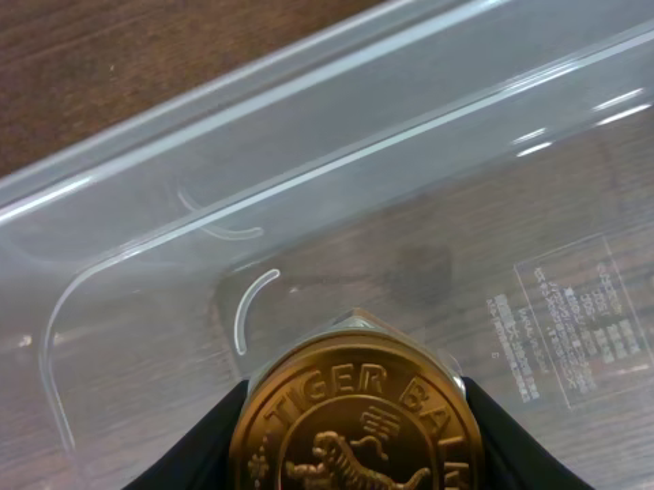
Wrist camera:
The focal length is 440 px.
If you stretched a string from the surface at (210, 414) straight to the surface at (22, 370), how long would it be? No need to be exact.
About 13 cm apart.

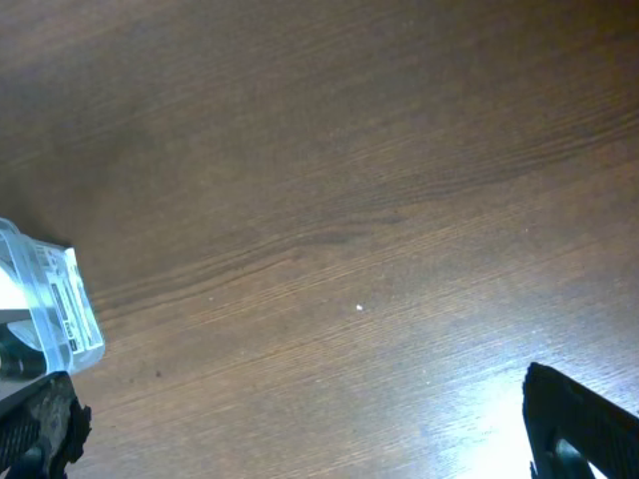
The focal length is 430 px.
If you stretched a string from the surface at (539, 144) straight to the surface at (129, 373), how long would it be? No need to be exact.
About 43 cm apart.

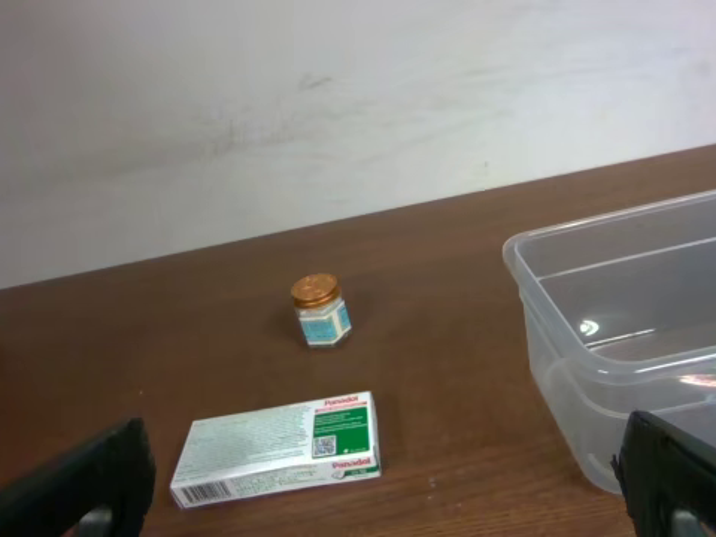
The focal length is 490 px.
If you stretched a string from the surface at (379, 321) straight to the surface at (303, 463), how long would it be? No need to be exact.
About 17 cm apart.

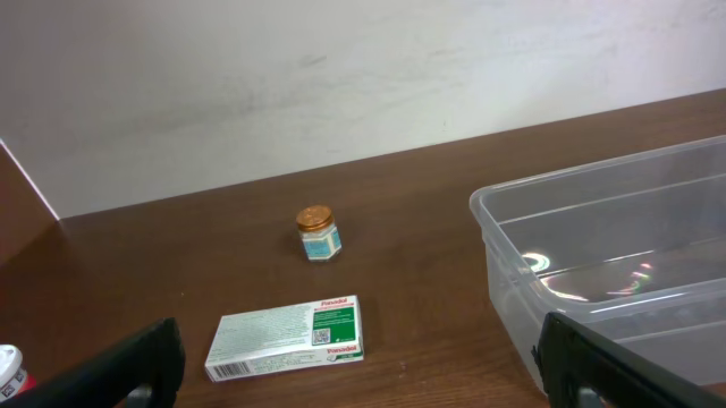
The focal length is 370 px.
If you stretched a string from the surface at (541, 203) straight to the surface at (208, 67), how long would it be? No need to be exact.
About 51 cm apart.

